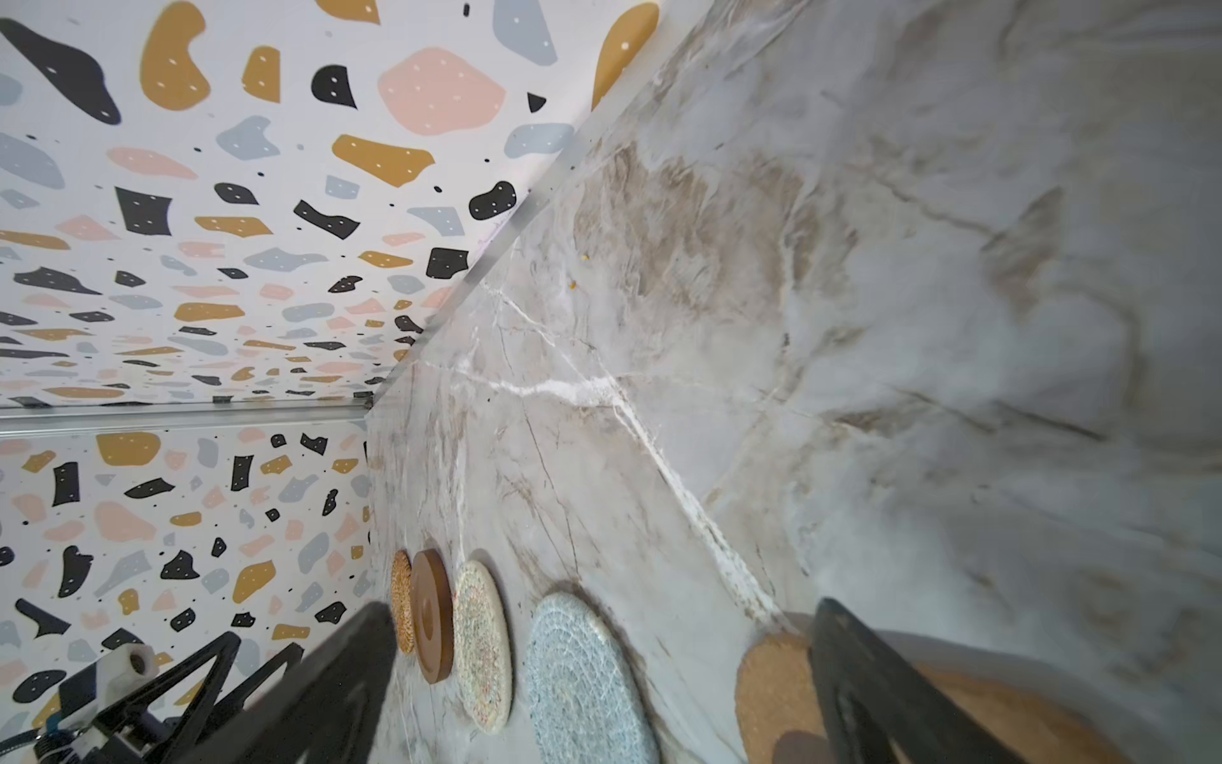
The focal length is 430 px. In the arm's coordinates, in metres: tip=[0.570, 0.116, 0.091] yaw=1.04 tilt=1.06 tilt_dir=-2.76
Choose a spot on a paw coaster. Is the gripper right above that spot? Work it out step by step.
Paw coaster: at (774, 687)
Spot straight below the gripper: (773, 563)
Offset right in the image ≈ 0.002 m
Offset up in the image ≈ -0.031 m
Image right, in the arm's axes = (cos(yaw), sin(yaw)) = (cos(1.04), sin(1.04)) = (0.506, 0.862)
Image up, in the arm's axes = (-sin(yaw), cos(yaw)) = (-0.862, 0.506)
Move = offset right × image right + offset up × image up = 0.002 × (0.506, 0.862) + (-0.031) × (-0.862, 0.506) = (0.028, -0.014) m
Target = tip + move = (0.570, 0.116) + (0.028, -0.014) = (0.598, 0.102) m
Distance to move = √(0.028² + (-0.014)²) = 0.031 m
Lined up (within 0.02 m)? 0.031 ≥ 0.02, so no
